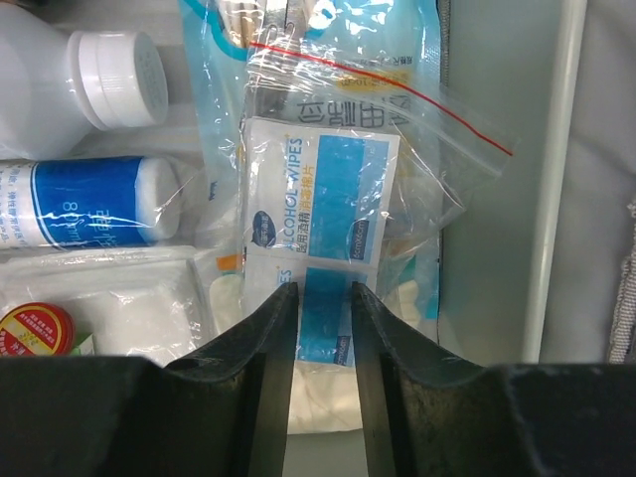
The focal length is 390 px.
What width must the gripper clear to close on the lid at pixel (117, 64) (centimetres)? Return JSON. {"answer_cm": 2.4}
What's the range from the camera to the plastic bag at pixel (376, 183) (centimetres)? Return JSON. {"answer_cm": 13.2}
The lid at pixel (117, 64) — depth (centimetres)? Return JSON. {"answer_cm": 11.2}
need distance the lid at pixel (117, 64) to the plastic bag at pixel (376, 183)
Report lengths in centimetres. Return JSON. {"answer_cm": 8.6}
